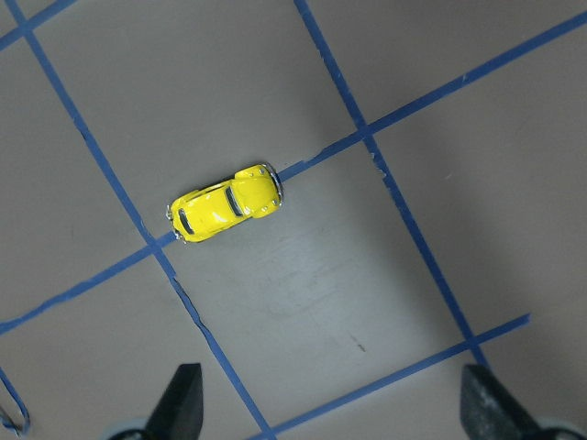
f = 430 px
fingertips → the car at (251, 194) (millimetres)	252
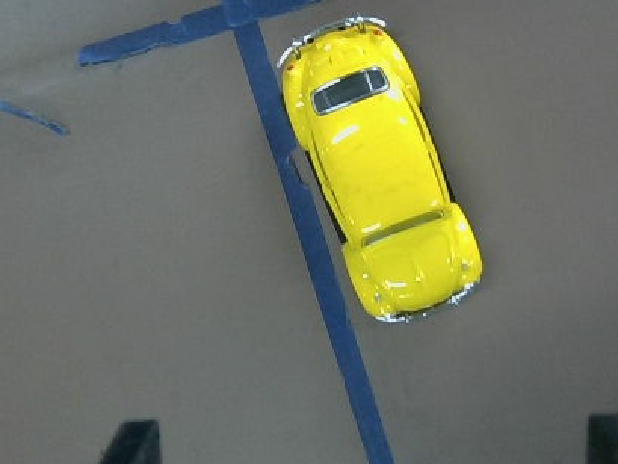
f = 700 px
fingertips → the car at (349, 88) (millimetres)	118
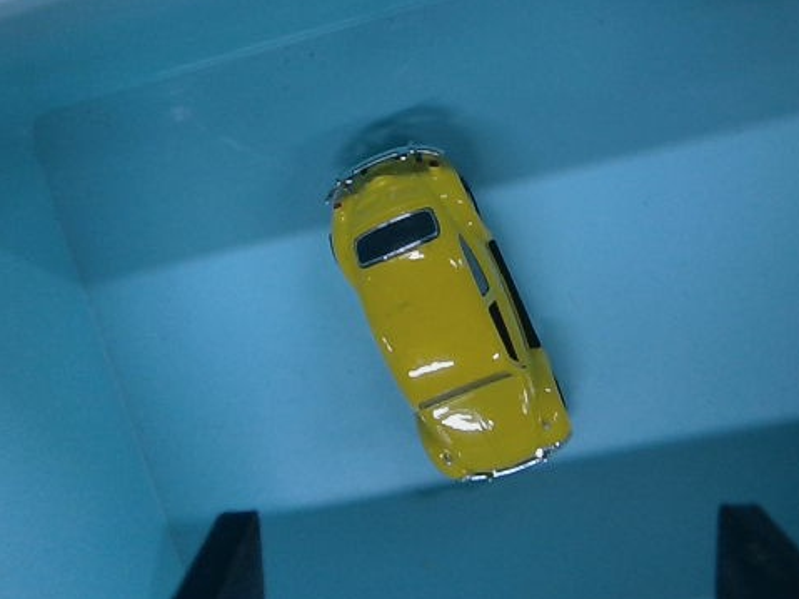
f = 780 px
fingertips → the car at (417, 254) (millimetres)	84
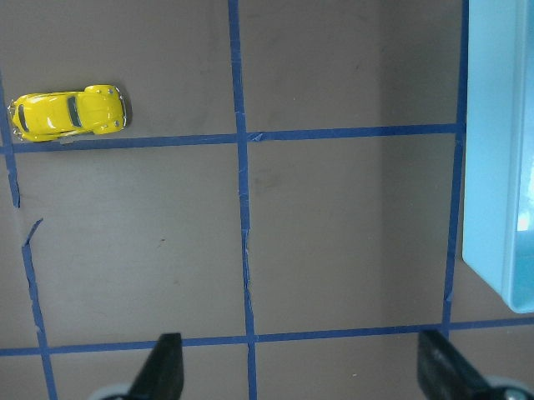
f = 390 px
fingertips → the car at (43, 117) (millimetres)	341
